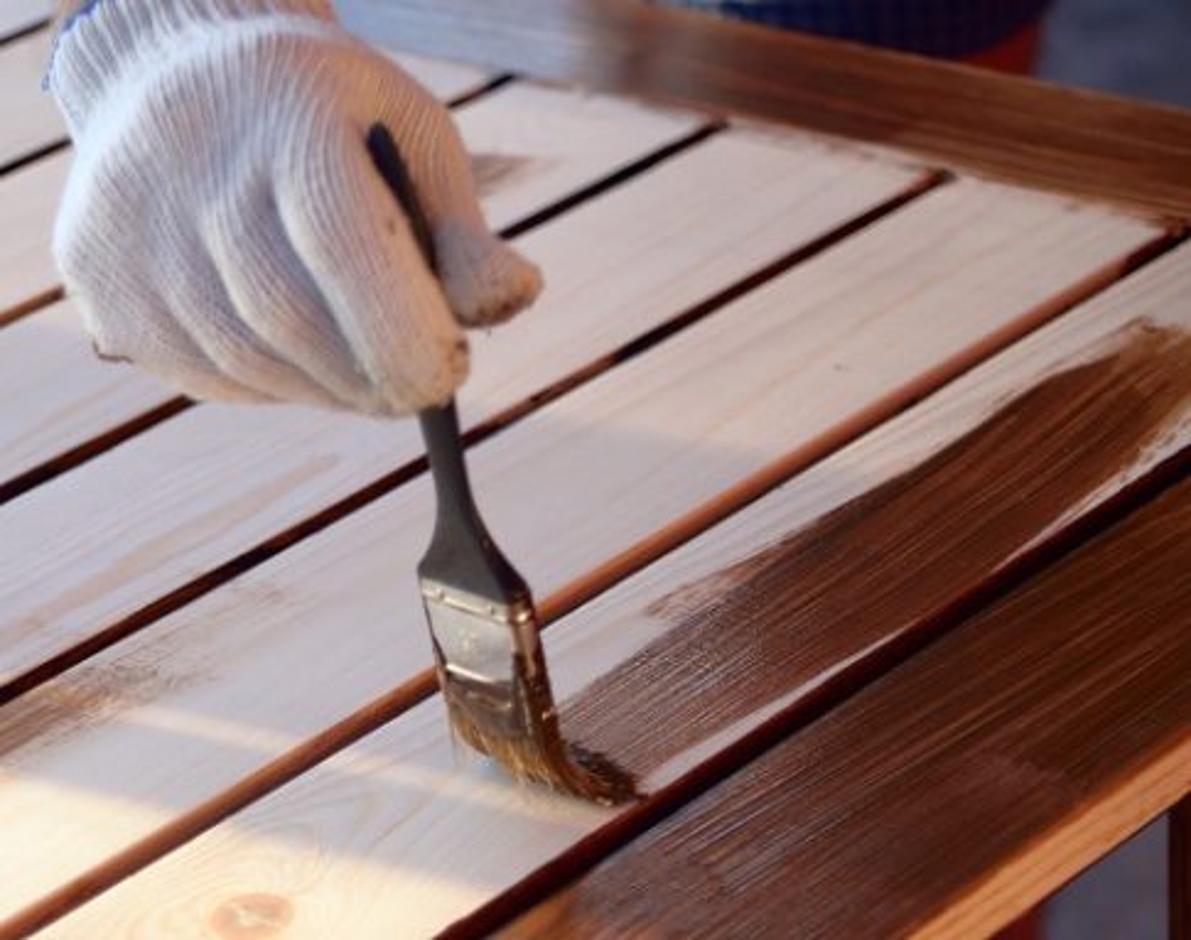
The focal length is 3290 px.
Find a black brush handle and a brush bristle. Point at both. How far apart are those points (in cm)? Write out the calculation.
Black brush handle: pixel (443, 440), depth: about 86.2 cm
Brush bristle: pixel (551, 764), depth: about 90.8 cm
Gap across the image: about 9.3 cm
Depth gap = 90.8 - 86.2 = 4.6 cm
Total distance = sqrt(gap across the image^2 + depth gap^2) = sqrt(9.3^2 + 4.6^2) = 10.4 cm
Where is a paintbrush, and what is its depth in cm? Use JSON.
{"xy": [487, 602], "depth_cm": 88.3}
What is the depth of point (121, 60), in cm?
89.3
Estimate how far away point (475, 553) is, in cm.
87.7
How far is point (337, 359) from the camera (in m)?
0.83
